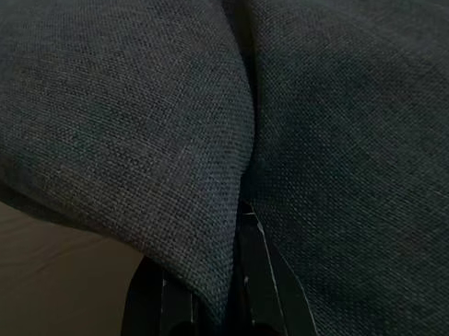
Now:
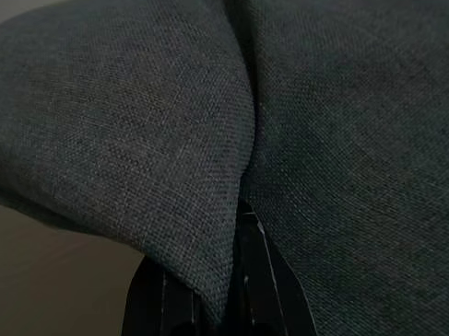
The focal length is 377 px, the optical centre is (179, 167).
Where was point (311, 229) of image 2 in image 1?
moved
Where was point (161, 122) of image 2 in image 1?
moved
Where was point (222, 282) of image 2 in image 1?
on the gripper
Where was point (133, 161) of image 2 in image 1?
moved
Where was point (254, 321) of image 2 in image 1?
on the gripper
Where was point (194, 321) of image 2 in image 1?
on the gripper
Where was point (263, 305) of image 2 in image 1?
on the gripper
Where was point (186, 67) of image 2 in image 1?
moved
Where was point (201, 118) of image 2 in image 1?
moved
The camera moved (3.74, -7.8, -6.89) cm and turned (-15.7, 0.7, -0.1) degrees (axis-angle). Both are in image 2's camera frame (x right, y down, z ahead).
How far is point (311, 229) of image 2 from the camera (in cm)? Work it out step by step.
Match in image 1: it moved, so can't triangulate
Estimated depth ≈ 9.2 cm
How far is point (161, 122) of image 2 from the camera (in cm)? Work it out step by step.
Match in image 1: it moved, so can't triangulate
Estimated depth ≈ 8.6 cm
